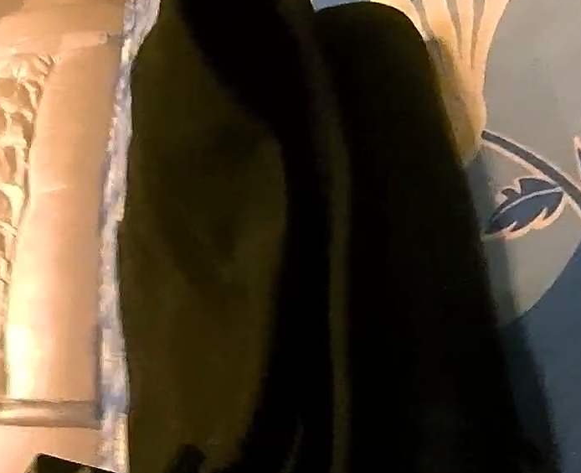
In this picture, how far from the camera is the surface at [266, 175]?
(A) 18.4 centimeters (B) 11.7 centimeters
(B)
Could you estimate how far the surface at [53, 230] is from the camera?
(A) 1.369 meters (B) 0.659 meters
(A)
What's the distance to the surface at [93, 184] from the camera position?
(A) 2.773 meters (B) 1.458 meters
(B)
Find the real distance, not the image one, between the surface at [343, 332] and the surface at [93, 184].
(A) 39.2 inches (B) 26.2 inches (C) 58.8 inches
(C)
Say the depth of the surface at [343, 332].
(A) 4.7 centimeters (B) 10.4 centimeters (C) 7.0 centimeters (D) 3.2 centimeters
(B)
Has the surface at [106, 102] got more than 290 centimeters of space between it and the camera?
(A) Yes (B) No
(B)
